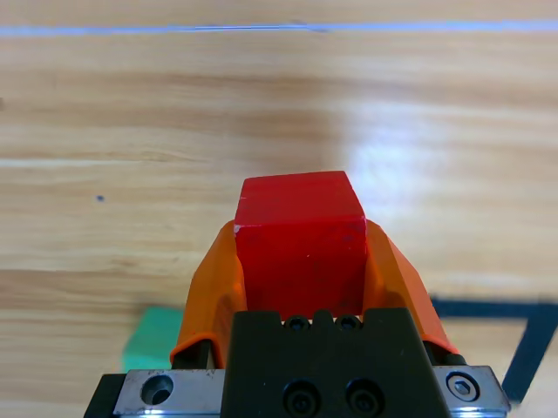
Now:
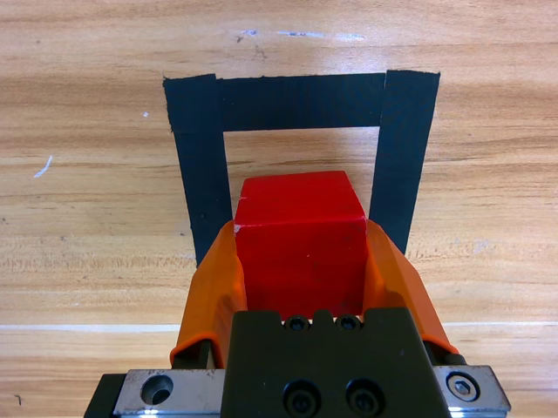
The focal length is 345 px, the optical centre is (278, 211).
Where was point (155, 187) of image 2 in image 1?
hidden
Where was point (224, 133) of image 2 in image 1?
hidden
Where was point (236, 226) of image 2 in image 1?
on the gripper
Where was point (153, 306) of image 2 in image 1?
hidden
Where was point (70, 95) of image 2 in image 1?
hidden
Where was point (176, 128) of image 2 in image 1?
hidden
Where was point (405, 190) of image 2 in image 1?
[537, 352]
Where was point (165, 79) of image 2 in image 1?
hidden
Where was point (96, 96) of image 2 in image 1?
hidden
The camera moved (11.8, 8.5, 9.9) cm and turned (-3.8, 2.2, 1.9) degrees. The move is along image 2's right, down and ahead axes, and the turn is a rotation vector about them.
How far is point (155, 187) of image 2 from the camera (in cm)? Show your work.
Same point in image 1: hidden, so can't triangulate
Depth ~ 15.0 cm
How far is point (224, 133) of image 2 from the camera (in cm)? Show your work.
Same point in image 1: hidden, so can't triangulate
Depth ~ 13.8 cm
